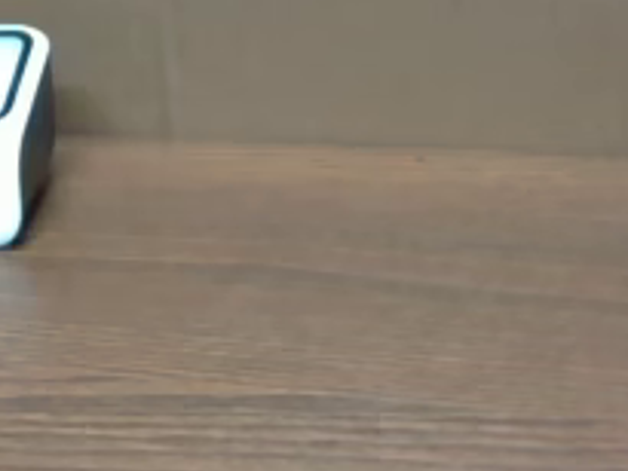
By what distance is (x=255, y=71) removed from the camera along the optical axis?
625 mm

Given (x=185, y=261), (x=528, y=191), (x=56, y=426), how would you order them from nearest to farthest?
1. (x=56, y=426)
2. (x=185, y=261)
3. (x=528, y=191)

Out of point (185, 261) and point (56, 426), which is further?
point (185, 261)

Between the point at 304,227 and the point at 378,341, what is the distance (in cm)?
11.1

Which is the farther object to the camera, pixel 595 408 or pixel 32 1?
pixel 32 1

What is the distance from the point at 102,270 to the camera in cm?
50.2

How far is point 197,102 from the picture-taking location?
639 mm

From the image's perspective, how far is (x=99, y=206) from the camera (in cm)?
56.6

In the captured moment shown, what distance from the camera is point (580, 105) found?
2.018 ft

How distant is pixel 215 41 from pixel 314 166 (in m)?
0.10

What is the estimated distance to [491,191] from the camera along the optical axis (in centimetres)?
58.6

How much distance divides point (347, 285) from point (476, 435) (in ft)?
0.39

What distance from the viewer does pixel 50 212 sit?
0.56m

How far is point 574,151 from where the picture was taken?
62.9 centimetres

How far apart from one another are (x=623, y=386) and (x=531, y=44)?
24.3 cm

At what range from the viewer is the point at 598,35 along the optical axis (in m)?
0.59

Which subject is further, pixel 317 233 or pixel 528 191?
pixel 528 191

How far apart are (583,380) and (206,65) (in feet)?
1.02

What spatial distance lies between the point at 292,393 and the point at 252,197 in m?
0.19

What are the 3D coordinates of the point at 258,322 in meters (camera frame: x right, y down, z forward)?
(-0.027, 0.040, 0.463)

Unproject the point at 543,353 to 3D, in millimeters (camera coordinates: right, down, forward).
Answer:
(97, 50, 449)

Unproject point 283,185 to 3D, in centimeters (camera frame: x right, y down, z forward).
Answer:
(-2.0, -3.0, 59.3)

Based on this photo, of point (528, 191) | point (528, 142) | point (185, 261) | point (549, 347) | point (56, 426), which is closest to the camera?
point (56, 426)
